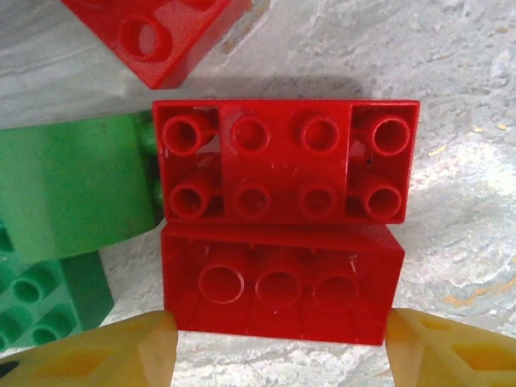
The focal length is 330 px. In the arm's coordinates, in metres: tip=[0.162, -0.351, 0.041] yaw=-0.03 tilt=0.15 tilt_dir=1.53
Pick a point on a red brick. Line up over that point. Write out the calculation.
Red brick: at (280, 283)
Spot straight below the gripper: (279, 325)
Error right in the picture ≈ 0.001 m
Error up in the picture ≈ 0.012 m
Picture right, in the arm's axes = (cos(yaw), sin(yaw)) = (cos(-0.03), sin(-0.03)) = (1.000, -0.030)
Picture up, in the arm's axes = (-sin(yaw), cos(yaw)) = (0.030, 1.000)
Move = error right × picture right + error up × picture up = 0.001 × (1.000, -0.030) + 0.012 × (0.030, 1.000) = (0.001, 0.012) m
Target = tip + move = (0.162, -0.351) + (0.001, 0.012) = (0.163, -0.339) m
Distance to move = √(0.001² + 0.012²) = 0.012 m
Lined up already (within 0.02 m)? 0.012 < 0.02, so yes
